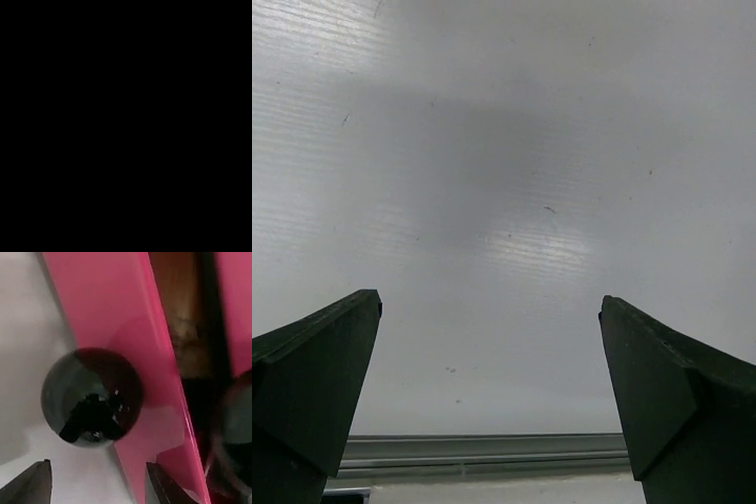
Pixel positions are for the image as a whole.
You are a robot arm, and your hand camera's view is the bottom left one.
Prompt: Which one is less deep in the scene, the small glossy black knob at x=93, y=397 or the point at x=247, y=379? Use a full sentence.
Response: From the camera's viewpoint, the closer of the small glossy black knob at x=93, y=397 and the point at x=247, y=379 is the point at x=247, y=379.

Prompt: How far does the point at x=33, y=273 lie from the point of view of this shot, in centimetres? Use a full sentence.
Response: The range from the camera to the point at x=33, y=273 is 14.4 centimetres.

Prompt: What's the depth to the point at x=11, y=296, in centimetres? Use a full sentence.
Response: The z-distance from the camera to the point at x=11, y=296 is 14.0 centimetres.

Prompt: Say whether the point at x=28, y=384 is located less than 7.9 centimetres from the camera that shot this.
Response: No.

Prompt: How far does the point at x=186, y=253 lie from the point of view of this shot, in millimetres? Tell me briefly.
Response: The point at x=186, y=253 is at a depth of 106 millimetres.

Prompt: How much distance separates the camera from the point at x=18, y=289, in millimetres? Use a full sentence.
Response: The camera is separated from the point at x=18, y=289 by 141 millimetres.

